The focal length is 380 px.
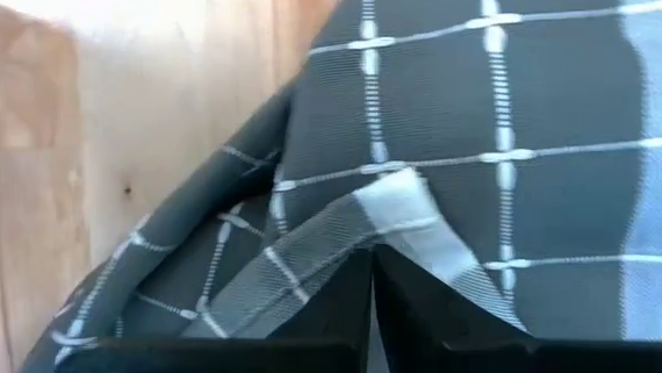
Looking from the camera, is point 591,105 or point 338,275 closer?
point 338,275

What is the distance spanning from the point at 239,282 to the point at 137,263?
3.7 centimetres

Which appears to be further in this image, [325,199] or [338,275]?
[325,199]

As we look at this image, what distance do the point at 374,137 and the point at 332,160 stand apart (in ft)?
0.043

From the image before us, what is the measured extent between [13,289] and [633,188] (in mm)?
253

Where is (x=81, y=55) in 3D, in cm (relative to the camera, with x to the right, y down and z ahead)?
(-11.1, -5.8, 17.1)

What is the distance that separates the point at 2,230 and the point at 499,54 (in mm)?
222

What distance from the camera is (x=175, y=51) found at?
0.166 metres

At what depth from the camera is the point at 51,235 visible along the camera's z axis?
6.93 inches

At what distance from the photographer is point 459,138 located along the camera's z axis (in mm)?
104

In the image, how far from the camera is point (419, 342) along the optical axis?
65 mm

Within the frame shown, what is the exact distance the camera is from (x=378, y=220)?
0.331ft

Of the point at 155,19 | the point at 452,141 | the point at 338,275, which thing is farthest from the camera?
the point at 155,19

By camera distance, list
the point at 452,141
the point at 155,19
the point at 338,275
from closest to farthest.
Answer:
1. the point at 338,275
2. the point at 452,141
3. the point at 155,19

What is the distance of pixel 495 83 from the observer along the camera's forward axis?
10.5cm

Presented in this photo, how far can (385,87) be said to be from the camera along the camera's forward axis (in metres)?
0.105

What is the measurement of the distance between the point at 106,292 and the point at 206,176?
0.047 metres

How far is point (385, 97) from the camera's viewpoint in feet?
0.345

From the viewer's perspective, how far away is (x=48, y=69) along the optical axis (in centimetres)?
17.3

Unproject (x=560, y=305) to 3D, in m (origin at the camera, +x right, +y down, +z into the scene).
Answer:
(0.068, 0.035, 0.107)

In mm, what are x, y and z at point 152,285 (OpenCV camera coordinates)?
(-58, 32, 123)

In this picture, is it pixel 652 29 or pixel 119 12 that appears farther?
pixel 119 12

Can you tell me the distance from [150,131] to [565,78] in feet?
0.524
